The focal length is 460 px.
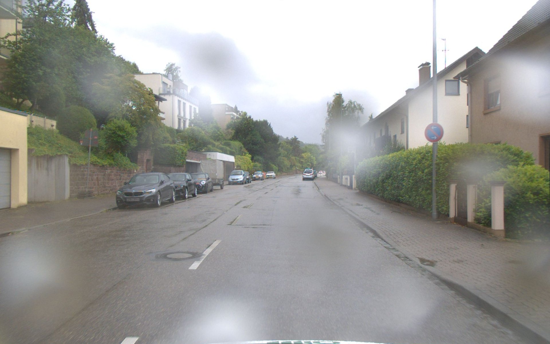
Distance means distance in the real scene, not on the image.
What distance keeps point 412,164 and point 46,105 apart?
24.3 meters

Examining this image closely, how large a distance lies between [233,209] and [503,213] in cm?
1005

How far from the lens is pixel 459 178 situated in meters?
13.4

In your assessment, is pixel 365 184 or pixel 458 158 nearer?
pixel 458 158

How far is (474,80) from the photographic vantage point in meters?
23.2

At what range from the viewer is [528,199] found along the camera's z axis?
35.0 feet

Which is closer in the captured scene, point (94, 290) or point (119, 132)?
point (94, 290)

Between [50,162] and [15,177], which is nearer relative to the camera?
[15,177]

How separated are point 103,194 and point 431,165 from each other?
19.6 m

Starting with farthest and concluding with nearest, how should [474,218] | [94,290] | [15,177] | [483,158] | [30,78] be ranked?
[30,78] > [15,177] > [483,158] > [474,218] > [94,290]

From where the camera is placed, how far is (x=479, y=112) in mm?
22662

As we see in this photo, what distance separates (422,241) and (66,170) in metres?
18.8

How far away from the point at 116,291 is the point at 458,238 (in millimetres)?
7309

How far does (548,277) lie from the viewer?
640 centimetres

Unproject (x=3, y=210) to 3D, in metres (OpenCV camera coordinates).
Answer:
(-10.87, 1.57, 18.23)

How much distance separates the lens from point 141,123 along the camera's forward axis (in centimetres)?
3595

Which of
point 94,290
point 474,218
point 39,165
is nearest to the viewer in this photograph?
point 94,290

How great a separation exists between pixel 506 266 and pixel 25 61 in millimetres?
26839

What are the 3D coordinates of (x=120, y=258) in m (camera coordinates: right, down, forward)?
(-2.84, 1.52, 8.27)

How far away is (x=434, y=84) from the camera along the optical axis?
39072mm

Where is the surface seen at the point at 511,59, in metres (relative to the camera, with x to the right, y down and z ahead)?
(9.69, -4.36, 19.30)

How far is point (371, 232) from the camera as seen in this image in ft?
38.2

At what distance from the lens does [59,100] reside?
3114 centimetres
